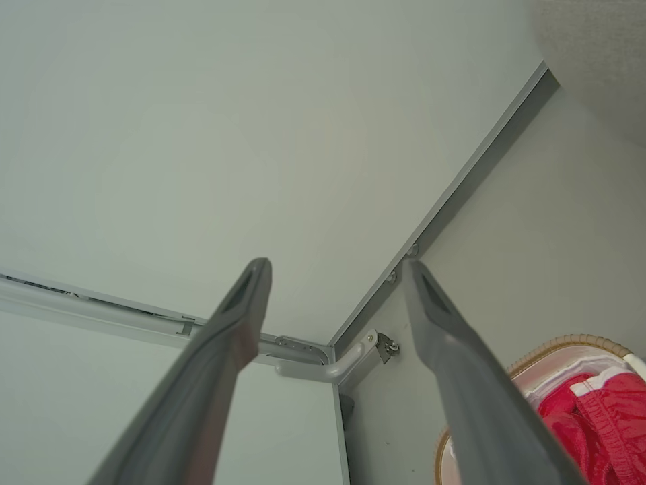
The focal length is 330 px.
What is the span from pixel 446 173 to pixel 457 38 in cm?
23.1

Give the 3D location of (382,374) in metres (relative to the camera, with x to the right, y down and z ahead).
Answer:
(0.141, 0.313, 0.778)

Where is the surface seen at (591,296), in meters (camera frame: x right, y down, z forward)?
(0.354, 0.072, 0.423)

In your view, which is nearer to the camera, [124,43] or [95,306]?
[124,43]

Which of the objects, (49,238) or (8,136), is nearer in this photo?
(8,136)

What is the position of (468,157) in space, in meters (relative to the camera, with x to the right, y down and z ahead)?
(0.278, -0.163, 0.625)

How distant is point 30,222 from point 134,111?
31.0cm

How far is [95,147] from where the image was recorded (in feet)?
1.763

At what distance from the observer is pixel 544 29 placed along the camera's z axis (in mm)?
274

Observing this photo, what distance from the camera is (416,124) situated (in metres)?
0.580

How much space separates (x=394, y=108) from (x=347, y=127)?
0.283 feet

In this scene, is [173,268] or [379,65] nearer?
[379,65]

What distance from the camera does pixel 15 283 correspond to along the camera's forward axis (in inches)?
24.81

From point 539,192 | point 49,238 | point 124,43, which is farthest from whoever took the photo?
point 49,238

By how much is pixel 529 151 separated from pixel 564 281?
25.7 centimetres

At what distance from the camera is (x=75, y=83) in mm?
477

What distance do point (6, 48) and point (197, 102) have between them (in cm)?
26.4

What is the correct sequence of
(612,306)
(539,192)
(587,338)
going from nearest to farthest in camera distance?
(587,338), (612,306), (539,192)

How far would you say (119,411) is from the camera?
0.564 m

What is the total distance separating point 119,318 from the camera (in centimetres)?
69.5

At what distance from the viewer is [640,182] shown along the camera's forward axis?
1.337 feet

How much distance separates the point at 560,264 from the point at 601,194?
0.112 meters

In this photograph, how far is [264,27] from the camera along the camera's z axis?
0.478m
